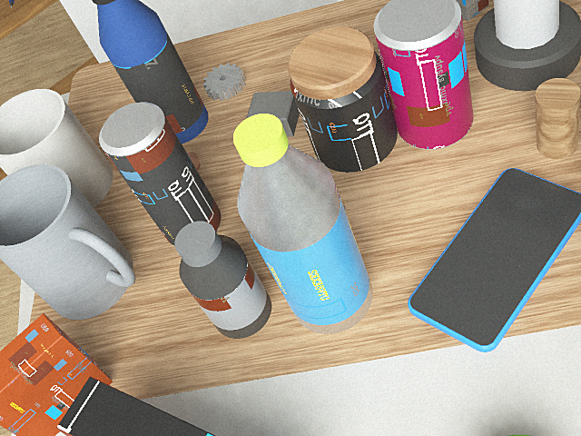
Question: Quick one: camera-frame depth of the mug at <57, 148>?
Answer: about 66.1 cm

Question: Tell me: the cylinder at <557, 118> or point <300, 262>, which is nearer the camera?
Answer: point <300, 262>

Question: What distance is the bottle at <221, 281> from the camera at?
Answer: about 53.6 cm

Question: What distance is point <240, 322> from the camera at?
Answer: about 57.5 cm

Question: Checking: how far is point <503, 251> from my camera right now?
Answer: about 56.8 cm

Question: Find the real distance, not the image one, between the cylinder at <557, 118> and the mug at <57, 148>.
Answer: about 41.2 cm

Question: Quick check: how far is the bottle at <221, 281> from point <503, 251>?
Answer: about 21.0 cm

